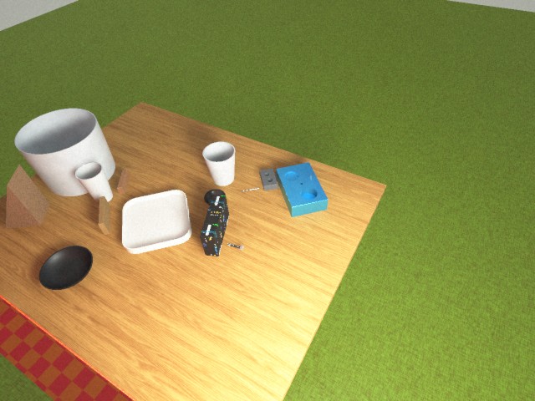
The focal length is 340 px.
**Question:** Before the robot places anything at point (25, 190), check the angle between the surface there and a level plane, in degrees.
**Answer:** 90

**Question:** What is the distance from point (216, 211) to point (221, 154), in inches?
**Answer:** 9

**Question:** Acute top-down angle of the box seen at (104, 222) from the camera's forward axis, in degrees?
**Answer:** 15

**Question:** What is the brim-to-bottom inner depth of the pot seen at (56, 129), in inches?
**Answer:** 6

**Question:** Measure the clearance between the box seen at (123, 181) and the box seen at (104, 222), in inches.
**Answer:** 2

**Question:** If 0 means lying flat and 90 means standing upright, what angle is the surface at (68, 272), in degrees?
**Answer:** 0

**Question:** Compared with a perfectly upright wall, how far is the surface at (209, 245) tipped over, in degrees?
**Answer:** 0

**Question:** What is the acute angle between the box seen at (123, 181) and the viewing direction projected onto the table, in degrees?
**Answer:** 2

